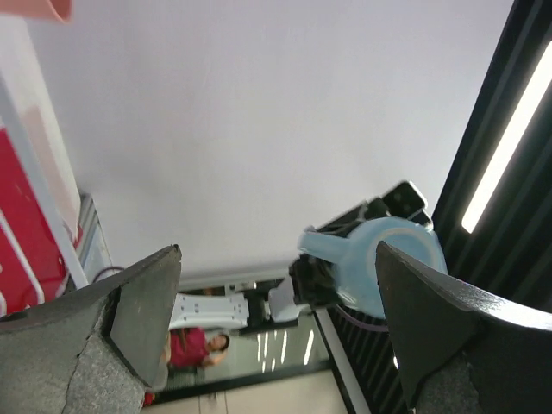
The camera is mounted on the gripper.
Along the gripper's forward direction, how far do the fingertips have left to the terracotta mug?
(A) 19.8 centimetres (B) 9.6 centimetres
(A) 19.8 centimetres
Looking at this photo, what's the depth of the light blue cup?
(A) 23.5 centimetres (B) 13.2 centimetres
(A) 23.5 centimetres
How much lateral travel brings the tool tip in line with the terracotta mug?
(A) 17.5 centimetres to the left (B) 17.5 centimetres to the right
(A) 17.5 centimetres to the left
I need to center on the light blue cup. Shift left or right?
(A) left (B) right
(B) right
